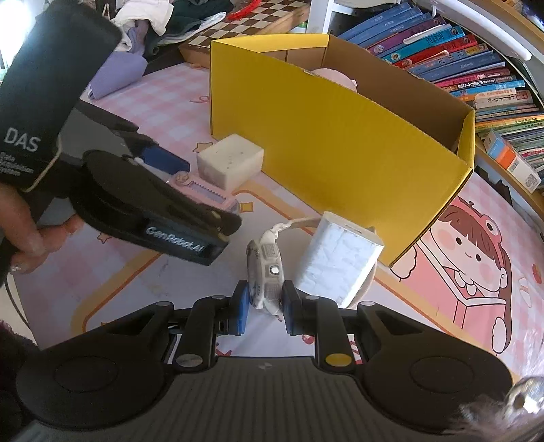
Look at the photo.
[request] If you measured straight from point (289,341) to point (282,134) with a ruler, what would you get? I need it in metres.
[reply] 0.16
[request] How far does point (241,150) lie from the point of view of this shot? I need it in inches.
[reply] 9
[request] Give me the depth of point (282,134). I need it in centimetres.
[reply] 20
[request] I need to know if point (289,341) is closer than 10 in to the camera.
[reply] yes
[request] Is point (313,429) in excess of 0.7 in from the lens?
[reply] yes
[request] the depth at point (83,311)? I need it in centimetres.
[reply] 15
